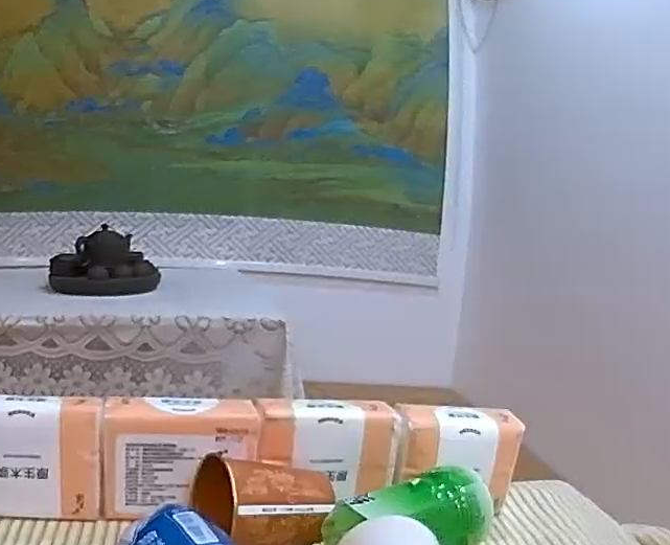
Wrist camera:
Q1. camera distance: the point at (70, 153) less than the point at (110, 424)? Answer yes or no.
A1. No.

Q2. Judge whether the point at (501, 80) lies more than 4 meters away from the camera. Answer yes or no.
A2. No.

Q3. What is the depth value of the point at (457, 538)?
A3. 0.41 meters.

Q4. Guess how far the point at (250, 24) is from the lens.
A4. 1.76 meters.

